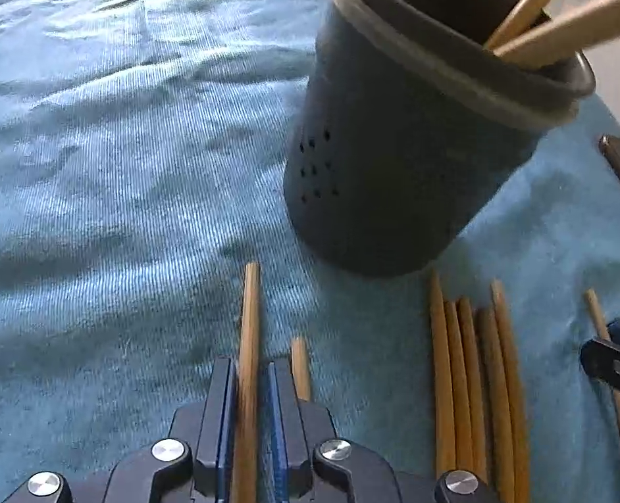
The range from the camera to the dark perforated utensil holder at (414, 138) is 10 centimeters.
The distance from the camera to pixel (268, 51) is 22 centimeters.
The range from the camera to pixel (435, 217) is 12 centimeters.
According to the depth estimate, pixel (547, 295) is 17 centimeters from the camera.
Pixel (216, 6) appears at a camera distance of 24 centimeters.
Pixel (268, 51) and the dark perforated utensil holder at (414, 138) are 16 centimeters apart.
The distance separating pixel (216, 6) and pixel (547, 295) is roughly 27 centimeters.
